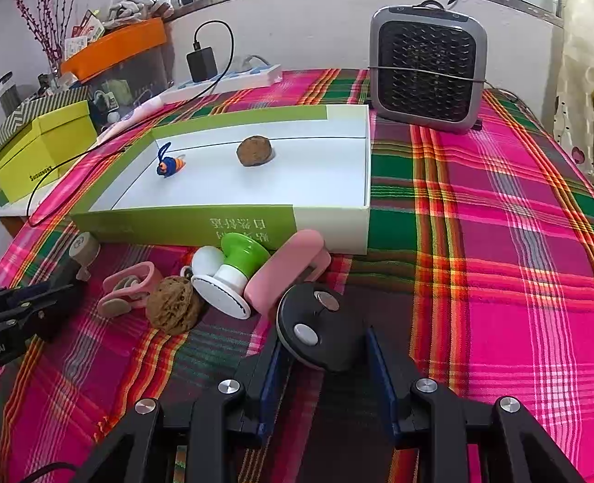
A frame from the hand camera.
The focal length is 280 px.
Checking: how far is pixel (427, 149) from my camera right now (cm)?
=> ~22.9 centimetres
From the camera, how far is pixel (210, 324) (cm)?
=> ~14.2 centimetres
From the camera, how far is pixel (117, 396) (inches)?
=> ~4.6 inches
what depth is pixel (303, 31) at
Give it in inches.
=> ~19.3 inches
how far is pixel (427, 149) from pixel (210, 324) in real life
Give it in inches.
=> ~8.9 inches
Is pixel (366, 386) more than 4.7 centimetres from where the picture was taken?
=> yes
